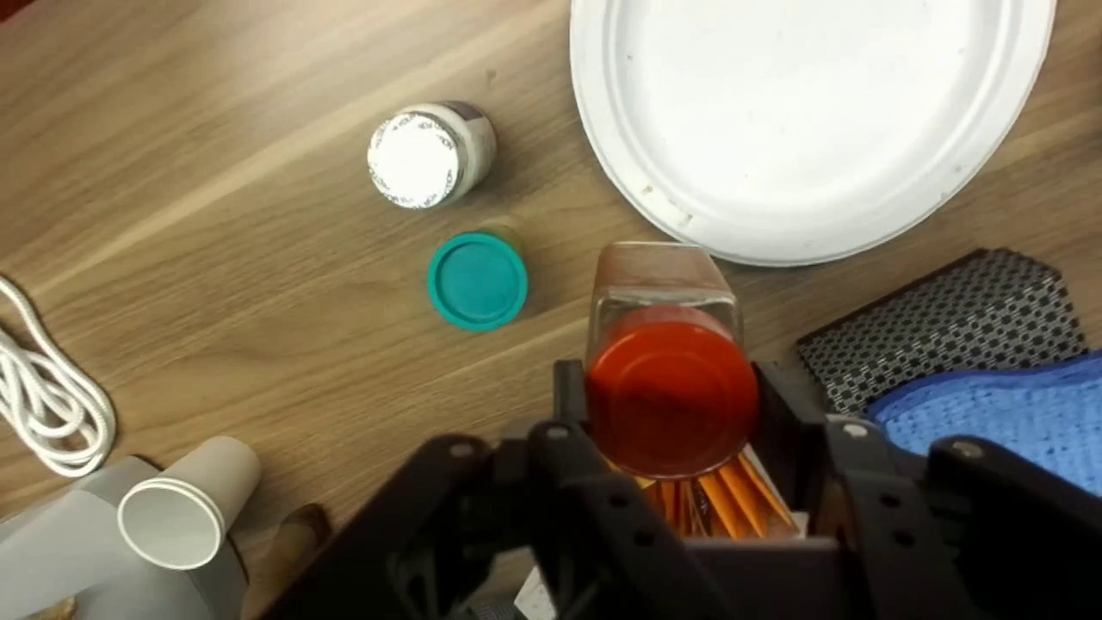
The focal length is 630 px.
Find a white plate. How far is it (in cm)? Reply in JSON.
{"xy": [794, 119], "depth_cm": 32.5}
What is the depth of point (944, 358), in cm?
30.3
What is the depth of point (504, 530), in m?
0.117
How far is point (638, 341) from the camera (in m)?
0.157
